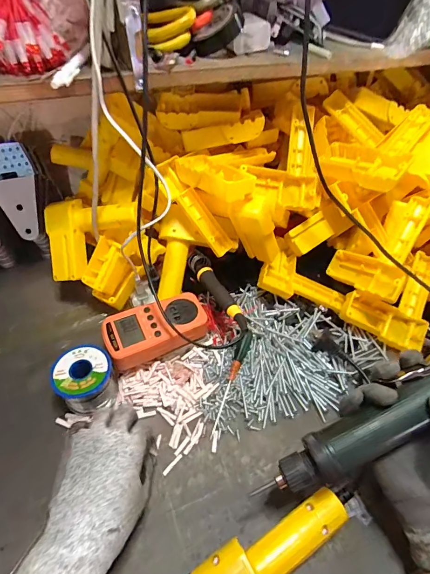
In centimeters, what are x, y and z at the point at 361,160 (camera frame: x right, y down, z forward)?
(20.1, -17.3, 46.8)

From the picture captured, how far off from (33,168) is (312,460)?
524 millimetres

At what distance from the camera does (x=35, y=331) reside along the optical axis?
0.49m

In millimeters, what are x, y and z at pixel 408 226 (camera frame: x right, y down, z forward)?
(261, -81, 460)

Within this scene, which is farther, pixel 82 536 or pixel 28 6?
pixel 28 6

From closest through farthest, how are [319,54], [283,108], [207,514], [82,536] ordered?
1. [82,536]
2. [207,514]
3. [319,54]
4. [283,108]

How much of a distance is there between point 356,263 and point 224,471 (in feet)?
1.10

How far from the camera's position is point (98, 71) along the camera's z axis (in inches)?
13.02

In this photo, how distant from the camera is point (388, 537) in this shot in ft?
1.13

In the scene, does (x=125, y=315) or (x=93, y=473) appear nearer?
(x=93, y=473)

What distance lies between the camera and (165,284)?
1.609 feet

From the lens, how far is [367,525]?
13.74 inches

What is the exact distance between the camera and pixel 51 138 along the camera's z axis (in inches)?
23.26

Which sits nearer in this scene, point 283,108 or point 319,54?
point 319,54

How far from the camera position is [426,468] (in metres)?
0.30

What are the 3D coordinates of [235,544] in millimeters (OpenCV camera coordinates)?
(18, 228, 302)

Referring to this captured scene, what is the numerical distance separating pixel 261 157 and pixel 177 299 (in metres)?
0.24

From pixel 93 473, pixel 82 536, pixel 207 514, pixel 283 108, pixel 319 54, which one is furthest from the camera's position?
pixel 283 108

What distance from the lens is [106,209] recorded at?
0.46m

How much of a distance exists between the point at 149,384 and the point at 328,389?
23.2 cm

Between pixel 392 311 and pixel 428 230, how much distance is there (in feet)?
0.43

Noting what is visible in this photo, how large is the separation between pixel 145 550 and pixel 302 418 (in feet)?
0.72

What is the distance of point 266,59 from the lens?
41.7cm
